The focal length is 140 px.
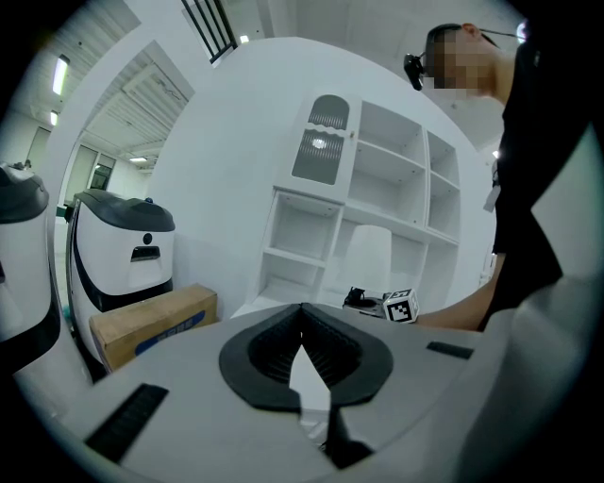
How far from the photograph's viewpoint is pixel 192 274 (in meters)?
0.814

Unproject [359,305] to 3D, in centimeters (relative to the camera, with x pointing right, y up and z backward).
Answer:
(16.2, -18.6, -36.5)

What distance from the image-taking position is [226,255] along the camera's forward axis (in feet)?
2.629

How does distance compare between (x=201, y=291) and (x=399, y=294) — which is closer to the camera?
(x=399, y=294)

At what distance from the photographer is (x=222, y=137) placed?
0.794 meters

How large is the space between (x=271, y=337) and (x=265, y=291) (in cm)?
69.3

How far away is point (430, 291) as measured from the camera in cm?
66.6

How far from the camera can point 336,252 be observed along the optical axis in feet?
2.618

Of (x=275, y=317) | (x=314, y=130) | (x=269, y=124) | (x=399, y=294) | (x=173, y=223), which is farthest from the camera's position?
(x=269, y=124)

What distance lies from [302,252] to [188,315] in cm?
64.6

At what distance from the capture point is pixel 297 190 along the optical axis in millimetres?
542

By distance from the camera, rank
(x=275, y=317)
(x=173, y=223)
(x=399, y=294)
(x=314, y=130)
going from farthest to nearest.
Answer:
(x=173, y=223)
(x=314, y=130)
(x=399, y=294)
(x=275, y=317)

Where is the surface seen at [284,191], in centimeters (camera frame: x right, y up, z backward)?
(-6.9, 19.5, -55.5)

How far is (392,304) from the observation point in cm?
27.4

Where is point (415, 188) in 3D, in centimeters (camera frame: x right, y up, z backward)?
(60.3, 27.1, -61.3)

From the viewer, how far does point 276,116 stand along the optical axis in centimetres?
77.7

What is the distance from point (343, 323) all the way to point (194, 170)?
3.903 feet

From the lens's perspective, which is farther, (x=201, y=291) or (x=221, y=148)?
(x=221, y=148)

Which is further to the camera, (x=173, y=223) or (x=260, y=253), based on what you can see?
(x=173, y=223)

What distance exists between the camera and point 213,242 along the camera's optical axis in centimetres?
80.4

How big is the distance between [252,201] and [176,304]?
64.9 centimetres

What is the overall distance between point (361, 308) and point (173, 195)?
1303 mm

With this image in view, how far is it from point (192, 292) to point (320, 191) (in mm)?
792
